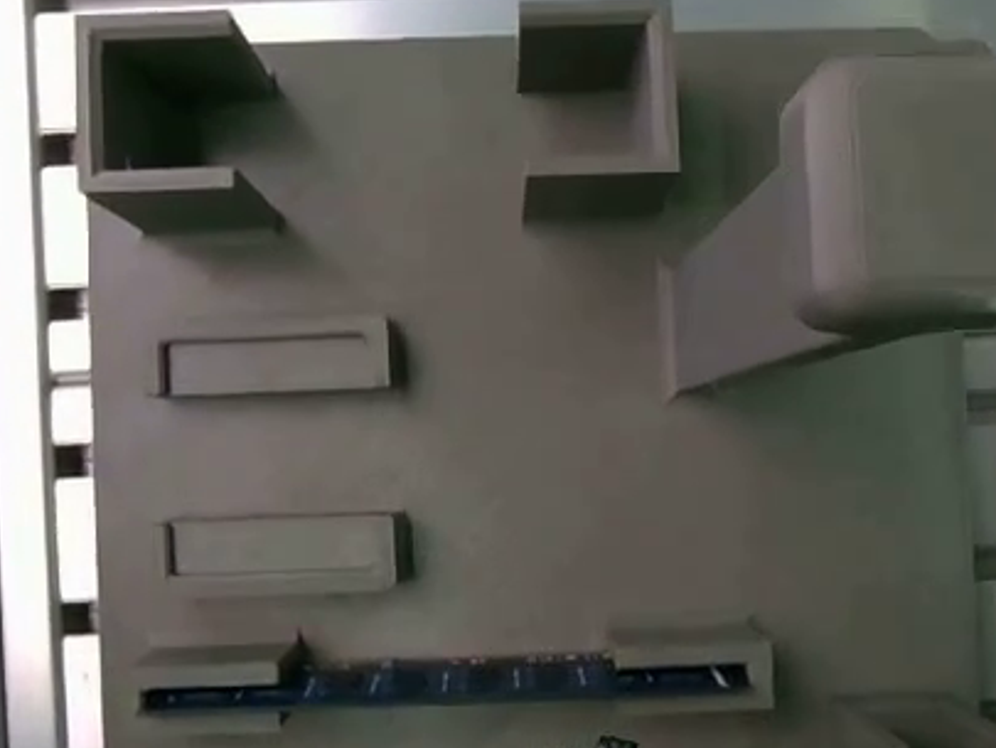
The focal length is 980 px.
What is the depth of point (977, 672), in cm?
24.4
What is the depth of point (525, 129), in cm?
24.3
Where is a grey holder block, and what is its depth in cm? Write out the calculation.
Pixel: (158, 75)
Opposite edges: (172, 12), (180, 231)
Size in the image = sqrt((180 - 172)**2 + (231 - 12)**2) = 219 px
Actual size ~ 4.8 cm
Distance from the camera = focal length * actual size / size in the image = 980 * 4.8 / 219 = 21.5 cm
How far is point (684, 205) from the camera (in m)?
0.244
